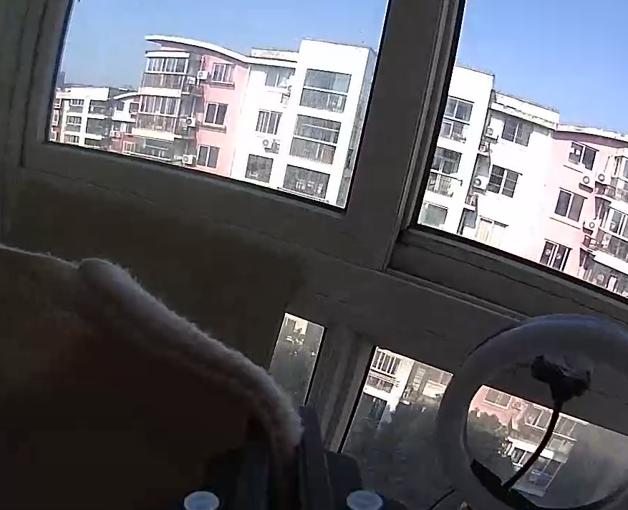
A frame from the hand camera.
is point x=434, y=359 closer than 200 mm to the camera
no
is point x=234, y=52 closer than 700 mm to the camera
yes
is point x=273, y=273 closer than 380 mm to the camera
no
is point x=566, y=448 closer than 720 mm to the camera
yes
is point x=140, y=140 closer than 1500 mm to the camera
yes
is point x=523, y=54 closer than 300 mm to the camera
no
